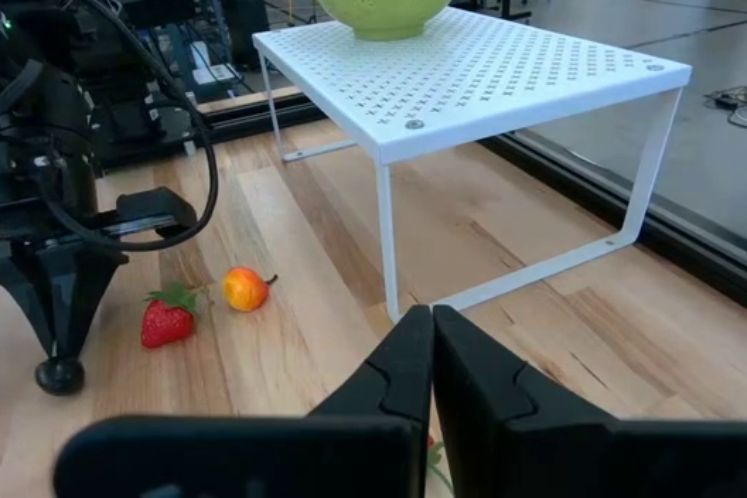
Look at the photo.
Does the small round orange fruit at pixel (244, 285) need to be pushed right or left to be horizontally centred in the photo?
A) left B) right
B)
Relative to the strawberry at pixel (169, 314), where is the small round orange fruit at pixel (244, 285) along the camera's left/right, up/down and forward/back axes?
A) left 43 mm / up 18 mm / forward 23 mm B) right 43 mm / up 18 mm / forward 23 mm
B)
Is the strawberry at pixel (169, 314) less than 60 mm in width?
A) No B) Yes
B)
